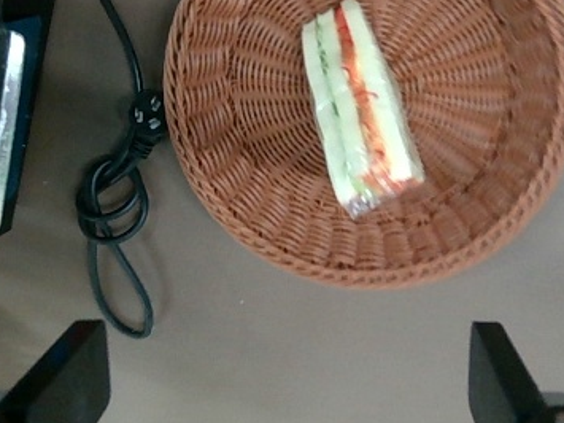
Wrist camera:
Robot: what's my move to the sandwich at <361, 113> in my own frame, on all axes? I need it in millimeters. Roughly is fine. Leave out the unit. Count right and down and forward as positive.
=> +27, -25, +237
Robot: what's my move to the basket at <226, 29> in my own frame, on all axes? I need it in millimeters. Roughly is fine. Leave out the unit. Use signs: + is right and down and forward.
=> -71, -78, +319
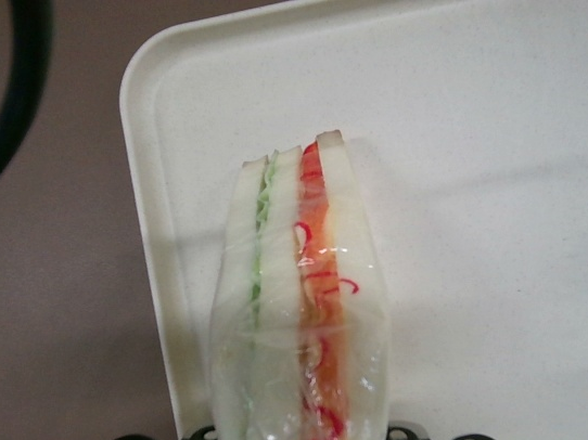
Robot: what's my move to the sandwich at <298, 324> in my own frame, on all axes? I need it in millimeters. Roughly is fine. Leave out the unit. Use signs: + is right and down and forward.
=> -1, -45, -45
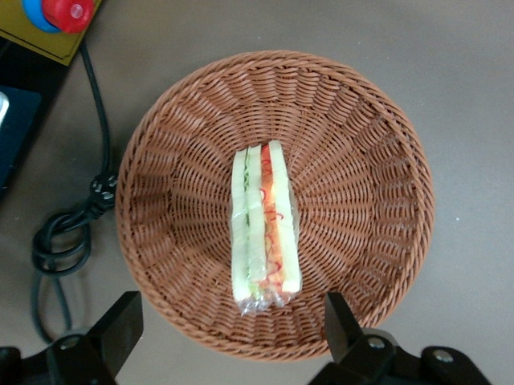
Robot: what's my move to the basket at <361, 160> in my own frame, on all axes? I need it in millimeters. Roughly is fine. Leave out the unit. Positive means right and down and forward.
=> +117, -62, +164
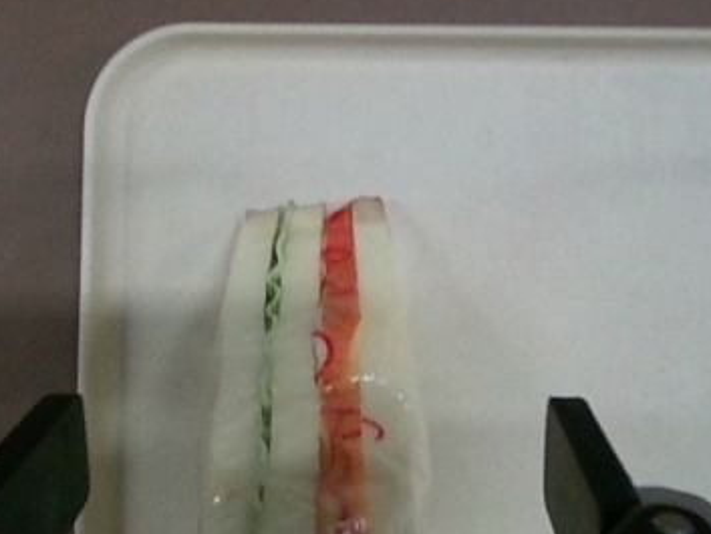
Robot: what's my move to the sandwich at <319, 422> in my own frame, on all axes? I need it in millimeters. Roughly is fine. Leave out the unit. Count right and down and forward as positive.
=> -3, +20, +31
